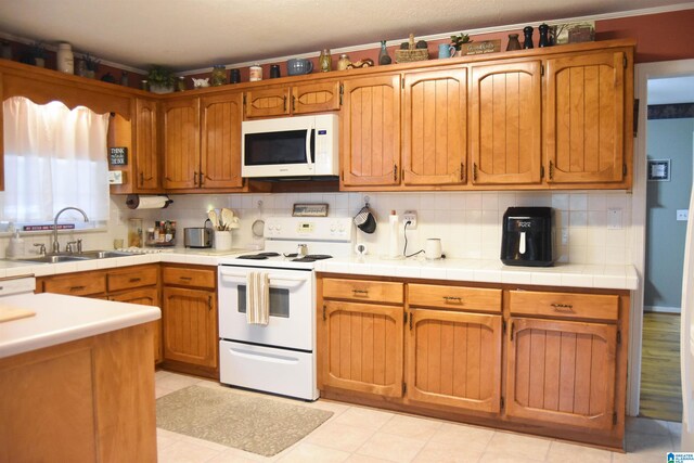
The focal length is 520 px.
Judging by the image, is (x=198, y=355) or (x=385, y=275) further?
(x=198, y=355)

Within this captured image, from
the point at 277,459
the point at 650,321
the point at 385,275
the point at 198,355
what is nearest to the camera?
the point at 277,459

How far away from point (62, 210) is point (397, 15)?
8.72ft

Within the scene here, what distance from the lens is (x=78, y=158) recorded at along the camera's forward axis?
3.99 metres

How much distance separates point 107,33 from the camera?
11.5ft

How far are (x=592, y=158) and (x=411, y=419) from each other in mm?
1829

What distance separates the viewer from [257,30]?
3477 millimetres

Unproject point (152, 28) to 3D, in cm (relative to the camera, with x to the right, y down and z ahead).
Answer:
(-128, -134, 343)

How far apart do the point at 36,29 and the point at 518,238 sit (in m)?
3.37

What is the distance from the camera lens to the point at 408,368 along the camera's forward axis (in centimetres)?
310

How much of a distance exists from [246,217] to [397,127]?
1.59 m

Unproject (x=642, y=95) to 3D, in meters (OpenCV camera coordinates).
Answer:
(1.75, -0.80, 3.08)

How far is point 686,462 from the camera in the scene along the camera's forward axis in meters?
1.74

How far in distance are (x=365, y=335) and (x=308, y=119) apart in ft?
4.88

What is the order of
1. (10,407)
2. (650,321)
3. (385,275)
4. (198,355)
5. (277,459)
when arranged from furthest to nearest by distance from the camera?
(650,321) → (198,355) → (385,275) → (277,459) → (10,407)

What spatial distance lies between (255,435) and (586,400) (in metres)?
1.77

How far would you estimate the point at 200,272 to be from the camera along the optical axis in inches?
148

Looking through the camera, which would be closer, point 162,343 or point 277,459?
point 277,459

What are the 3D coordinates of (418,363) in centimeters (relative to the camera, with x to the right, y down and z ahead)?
(42, 78, 308)

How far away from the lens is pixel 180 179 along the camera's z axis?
4.20 m

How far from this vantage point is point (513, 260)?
3.04 metres

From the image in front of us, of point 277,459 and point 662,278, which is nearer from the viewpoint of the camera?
point 277,459

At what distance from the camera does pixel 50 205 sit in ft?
12.5
